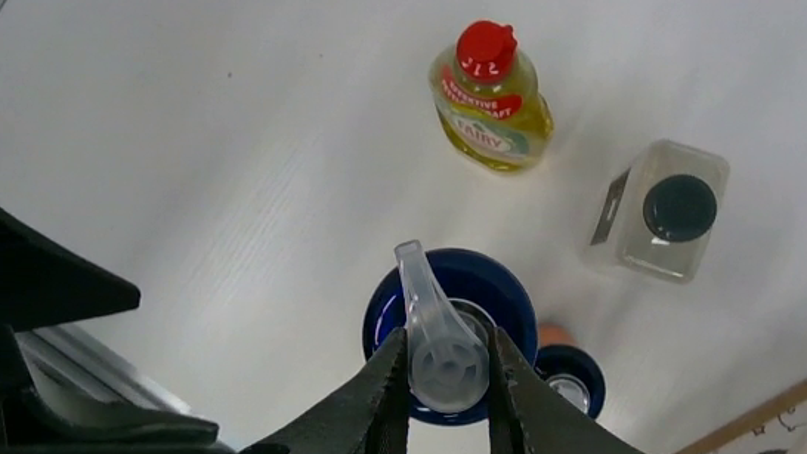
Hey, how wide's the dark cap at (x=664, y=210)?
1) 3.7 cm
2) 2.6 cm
1
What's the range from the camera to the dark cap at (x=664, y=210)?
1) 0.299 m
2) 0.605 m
1
